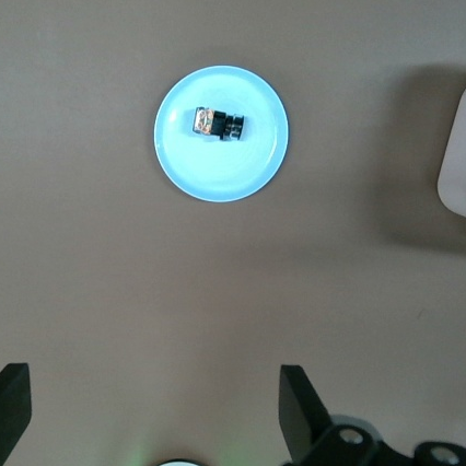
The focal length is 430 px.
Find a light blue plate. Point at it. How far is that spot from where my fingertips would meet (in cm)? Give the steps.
Where the fingertips would meet: at (155, 388), depth ~ 16.4 cm
Light blue plate: at (213, 169), depth ~ 61.2 cm
Ahead = object depth - fingertip depth = 61.2 - 16.4 = 44.8 cm
Right of the fingertips ~ 5.6 cm
Down from the fingertips ~ -14.7 cm
Distance = sqrt(ahead**2 + right**2 + down**2) = sqrt(44.8**2 + 5.6**2 + (-14.7)**2) = 47.5 cm
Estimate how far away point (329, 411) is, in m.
0.696
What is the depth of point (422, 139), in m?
0.596
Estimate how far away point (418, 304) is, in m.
0.649
